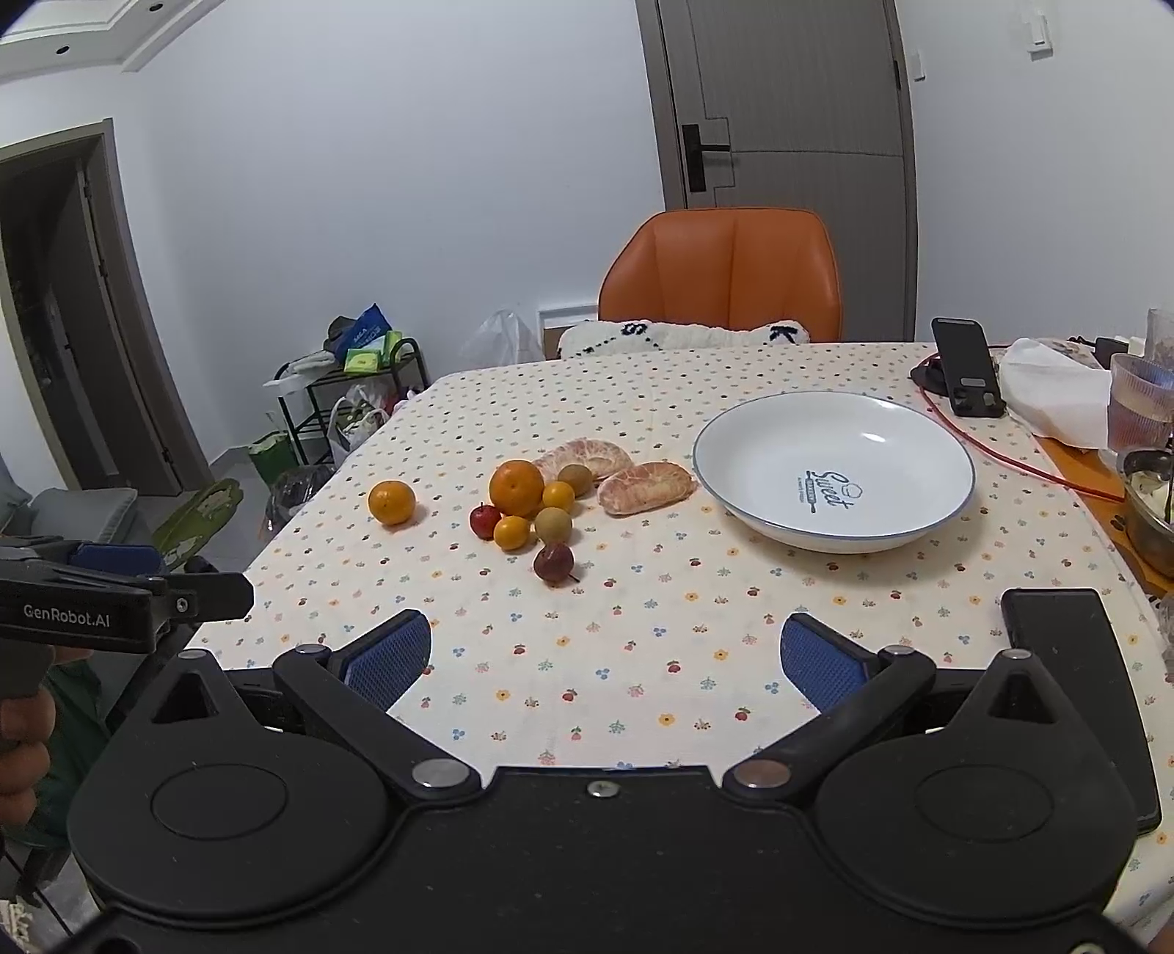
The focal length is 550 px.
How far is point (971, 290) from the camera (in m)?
1.233
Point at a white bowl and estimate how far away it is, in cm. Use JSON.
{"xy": [734, 470], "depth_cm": 40.6}
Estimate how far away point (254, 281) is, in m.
1.935
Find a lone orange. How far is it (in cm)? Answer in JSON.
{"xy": [391, 503], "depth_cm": 41.6}
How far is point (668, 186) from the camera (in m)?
1.602
